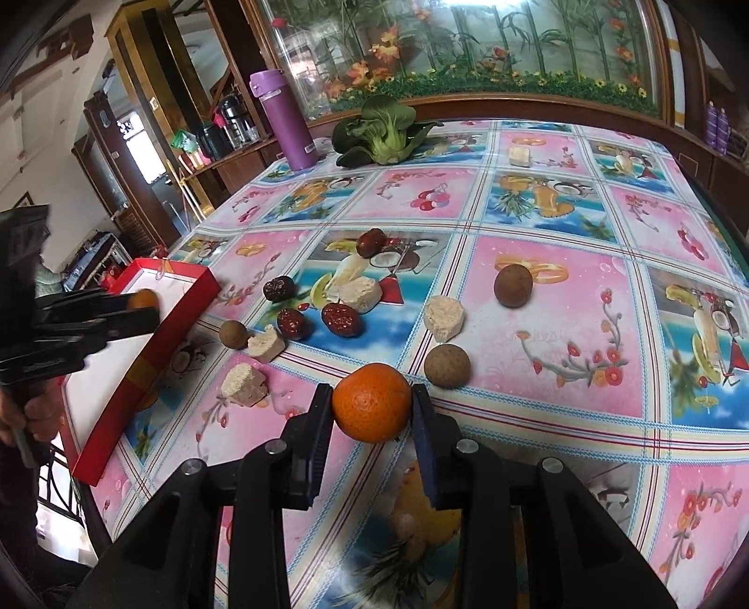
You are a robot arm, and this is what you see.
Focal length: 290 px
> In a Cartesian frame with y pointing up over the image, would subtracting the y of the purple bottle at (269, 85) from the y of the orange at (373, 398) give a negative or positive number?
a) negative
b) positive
a) negative
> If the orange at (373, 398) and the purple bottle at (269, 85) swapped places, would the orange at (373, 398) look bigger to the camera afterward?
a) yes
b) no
b) no
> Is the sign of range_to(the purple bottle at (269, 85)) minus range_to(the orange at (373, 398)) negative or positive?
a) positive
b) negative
a) positive
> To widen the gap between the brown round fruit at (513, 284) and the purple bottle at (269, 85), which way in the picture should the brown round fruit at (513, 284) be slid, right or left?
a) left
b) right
b) right
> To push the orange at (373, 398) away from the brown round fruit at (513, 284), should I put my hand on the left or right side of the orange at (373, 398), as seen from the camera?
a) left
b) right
b) right
